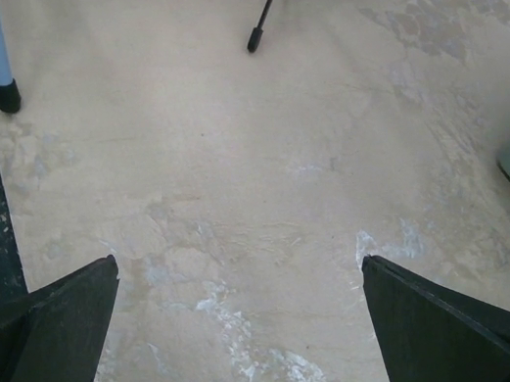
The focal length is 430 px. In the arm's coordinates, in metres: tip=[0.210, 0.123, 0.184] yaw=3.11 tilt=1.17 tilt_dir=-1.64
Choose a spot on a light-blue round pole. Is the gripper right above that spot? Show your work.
Light-blue round pole: at (6, 92)
Spot straight below the gripper: (219, 316)
Offset right in the picture ≈ -0.174 m
Offset up in the picture ≈ 0.167 m
Picture right, in the arm's axes = (cos(yaw), sin(yaw)) = (cos(3.11), sin(3.11)) = (-1.000, 0.032)
Picture up, in the arm's axes = (-sin(yaw), cos(yaw)) = (-0.032, -1.000)
Move = offset right × picture right + offset up × picture up = -0.174 × (-1.000, 0.032) + 0.167 × (-0.032, -1.000) = (0.169, -0.173) m
Goal = tip + move = (0.210, 0.123) + (0.169, -0.173) = (0.379, -0.050) m
Distance to move = √(0.169² + (-0.173)²) = 0.242 m
Lined up (within 0.02 m)? 0.242 ≥ 0.02, so no
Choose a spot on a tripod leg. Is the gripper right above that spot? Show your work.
Tripod leg: at (263, 17)
Spot straight below the gripper: (219, 316)
Offset right in the picture ≈ 0.035 m
Offset up in the picture ≈ 0.255 m
Picture right, in the arm's axes = (cos(yaw), sin(yaw)) = (cos(3.11), sin(3.11)) = (-1.000, 0.032)
Picture up, in the arm's axes = (-sin(yaw), cos(yaw)) = (-0.032, -1.000)
Move = offset right × picture right + offset up × picture up = 0.035 × (-1.000, 0.032) + 0.255 × (-0.032, -1.000) = (-0.043, -0.254) m
Goal = tip + move = (0.210, 0.123) + (-0.043, -0.254) = (0.167, -0.131) m
Distance to move = √((-0.043)² + (-0.254)²) = 0.258 m
Lined up (within 0.02 m)? 0.258 ≥ 0.02, so no
